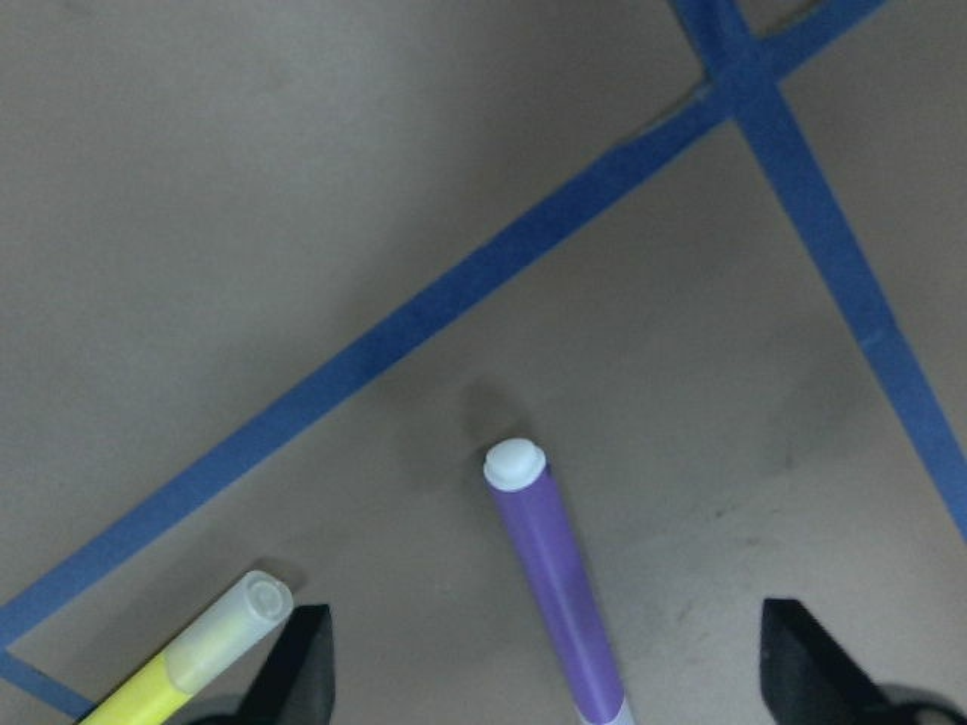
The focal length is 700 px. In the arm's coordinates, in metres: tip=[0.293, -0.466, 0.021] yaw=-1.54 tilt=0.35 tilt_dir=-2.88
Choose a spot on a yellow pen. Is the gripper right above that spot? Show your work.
Yellow pen: at (253, 607)
Where the gripper would land: (530, 559)
Offset right in the picture: about -0.070 m
Offset up in the picture: about -0.008 m
Picture right, in the arm's axes = (cos(yaw), sin(yaw)) = (cos(-1.54), sin(-1.54)) = (0.031, -1.000)
Picture up, in the arm's axes = (-sin(yaw), cos(yaw)) = (1.000, 0.031)
Move = offset right * picture right + offset up * picture up = -0.070 * (0.031, -1.000) + (-0.008) * (1.000, 0.031) = (-0.010, 0.070) m
Goal = tip + move = (0.293, -0.466) + (-0.010, 0.070) = (0.283, -0.396) m
Length of the move = sqrt((-0.010)^2 + 0.070^2) = 0.071 m
Lined up (within 0.02 m)? 0.071 >= 0.02, so no
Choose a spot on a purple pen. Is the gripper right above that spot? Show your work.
Purple pen: at (515, 468)
Where the gripper would land: (530, 559)
Offset right in the picture: about -0.003 m
Offset up in the picture: about 0.029 m
Picture right, in the arm's axes = (cos(yaw), sin(yaw)) = (cos(-1.54), sin(-1.54)) = (0.031, -1.000)
Picture up, in the arm's axes = (-sin(yaw), cos(yaw)) = (1.000, 0.031)
Move = offset right * picture right + offset up * picture up = -0.003 * (0.031, -1.000) + 0.029 * (1.000, 0.031) = (0.029, 0.004) m
Goal = tip + move = (0.293, -0.466) + (0.029, 0.004) = (0.322, -0.462) m
Length of the move = sqrt(0.029^2 + 0.004^2) = 0.029 m
Lined up (within 0.02 m)? 0.029 >= 0.02, so no
